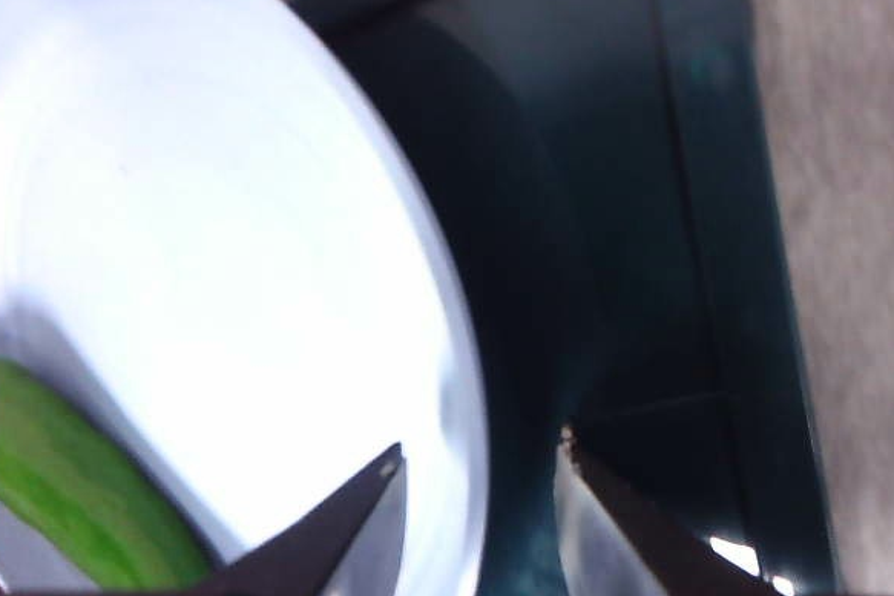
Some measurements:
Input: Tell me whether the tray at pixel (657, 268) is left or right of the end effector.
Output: Right
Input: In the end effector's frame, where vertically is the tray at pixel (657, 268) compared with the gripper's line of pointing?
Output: Up: 0.037 metres
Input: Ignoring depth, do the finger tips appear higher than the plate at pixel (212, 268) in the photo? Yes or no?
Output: No
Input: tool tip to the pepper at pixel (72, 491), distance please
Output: Approx. 0.124 metres
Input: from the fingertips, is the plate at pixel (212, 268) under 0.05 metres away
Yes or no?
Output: No
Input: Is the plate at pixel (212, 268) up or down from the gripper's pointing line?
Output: Up
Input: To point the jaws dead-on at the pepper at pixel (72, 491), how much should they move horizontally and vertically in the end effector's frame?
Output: Left: 0.111 metres / down: 0.037 metres
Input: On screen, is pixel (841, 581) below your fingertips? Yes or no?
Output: Yes
